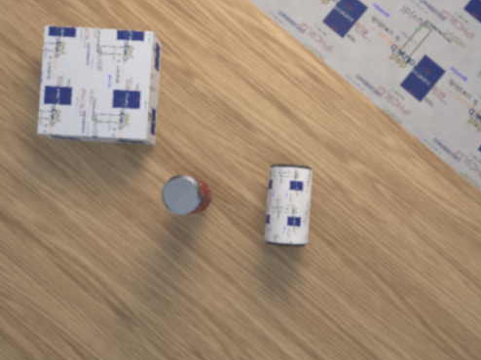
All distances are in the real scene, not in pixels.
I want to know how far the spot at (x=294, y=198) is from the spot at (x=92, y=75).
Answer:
~35 cm
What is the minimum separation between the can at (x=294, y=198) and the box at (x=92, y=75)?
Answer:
~19 cm
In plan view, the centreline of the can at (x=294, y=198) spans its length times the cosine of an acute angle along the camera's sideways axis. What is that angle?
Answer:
~86°
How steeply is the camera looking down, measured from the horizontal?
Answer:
~86°
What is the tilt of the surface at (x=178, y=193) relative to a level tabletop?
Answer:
~0°
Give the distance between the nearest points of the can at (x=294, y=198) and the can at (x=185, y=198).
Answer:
~9 cm
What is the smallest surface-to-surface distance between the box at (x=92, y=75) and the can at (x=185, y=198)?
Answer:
~8 cm
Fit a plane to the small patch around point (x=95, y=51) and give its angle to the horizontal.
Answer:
~0°
